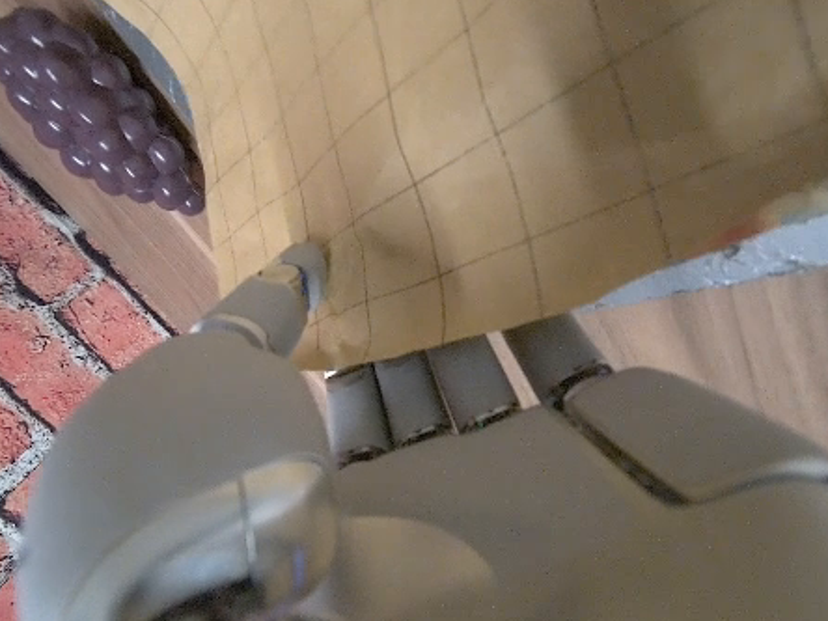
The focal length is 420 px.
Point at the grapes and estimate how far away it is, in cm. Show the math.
Pixel: (94, 112)
Opposite edges: (41, 144), (128, 69)
Span in the image = √((128 - 41)² + (144 - 69)²) = 115 px
True span ≈ 6.2 cm
Distance = focal length · true span / span in the image = 420 · 6.2 / 115 = 22.6 cm
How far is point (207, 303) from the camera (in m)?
0.39
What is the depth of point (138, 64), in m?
0.23
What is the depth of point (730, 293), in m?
0.16
